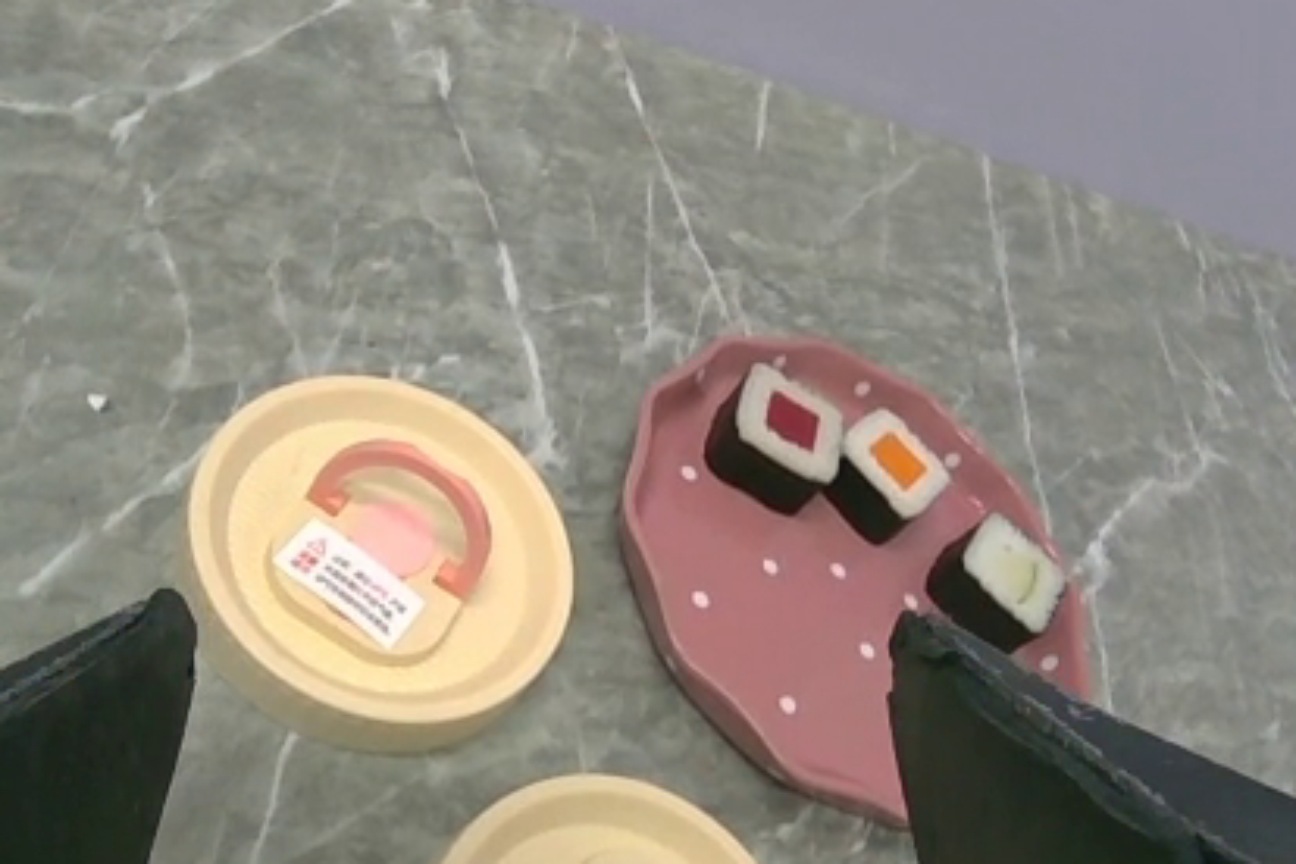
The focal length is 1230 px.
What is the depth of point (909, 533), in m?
0.470
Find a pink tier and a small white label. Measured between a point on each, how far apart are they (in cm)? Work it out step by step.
Pink tier: pixel (771, 605), depth ≈ 41.8 cm
Small white label: pixel (320, 558), depth ≈ 33.8 cm
Offset in the image plane ≈ 13.8 cm
Depth offset = 41.8 - 33.8 = 8.0 cm
Straight-line distance = √(offset in the image plane² + depth offset²) = √(13.8² + 8.0²) = 16.0 cm
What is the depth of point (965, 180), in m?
0.666
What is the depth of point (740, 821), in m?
0.376
